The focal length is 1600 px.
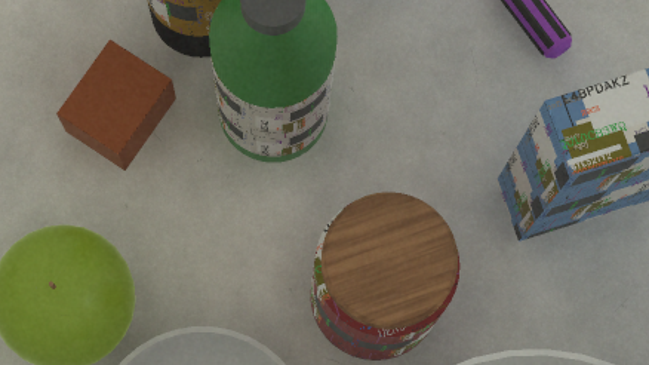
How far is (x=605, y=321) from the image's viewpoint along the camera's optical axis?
0.894m

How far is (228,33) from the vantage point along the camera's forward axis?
0.760 meters

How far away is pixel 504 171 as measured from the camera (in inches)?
34.66

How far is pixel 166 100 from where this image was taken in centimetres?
89.4

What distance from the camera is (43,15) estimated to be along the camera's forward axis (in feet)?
3.028

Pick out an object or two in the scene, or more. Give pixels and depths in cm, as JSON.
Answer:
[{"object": "block", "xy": [117, 104], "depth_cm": 87.1}, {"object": "jar", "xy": [383, 275], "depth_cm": 76.6}]

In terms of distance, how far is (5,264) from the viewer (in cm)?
83.1

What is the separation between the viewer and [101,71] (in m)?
0.875

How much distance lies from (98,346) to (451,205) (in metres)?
0.215

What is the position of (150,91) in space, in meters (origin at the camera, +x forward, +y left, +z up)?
(0.874, 0.095, 0.050)

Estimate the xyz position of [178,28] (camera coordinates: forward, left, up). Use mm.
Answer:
(874, 80, 84)

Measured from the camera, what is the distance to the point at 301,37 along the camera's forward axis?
750 mm
